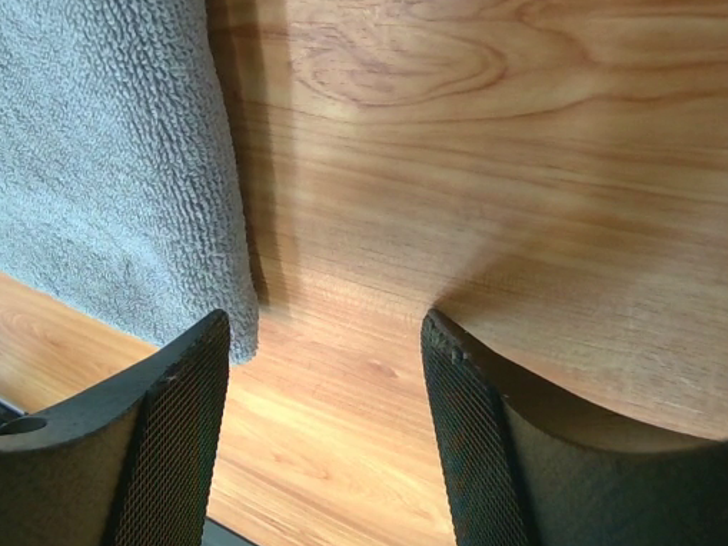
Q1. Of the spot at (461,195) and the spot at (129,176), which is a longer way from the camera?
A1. spot at (129,176)

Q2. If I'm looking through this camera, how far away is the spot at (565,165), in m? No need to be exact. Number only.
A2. 0.10

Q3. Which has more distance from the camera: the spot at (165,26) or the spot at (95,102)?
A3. spot at (95,102)

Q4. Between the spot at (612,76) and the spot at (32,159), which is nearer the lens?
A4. spot at (612,76)

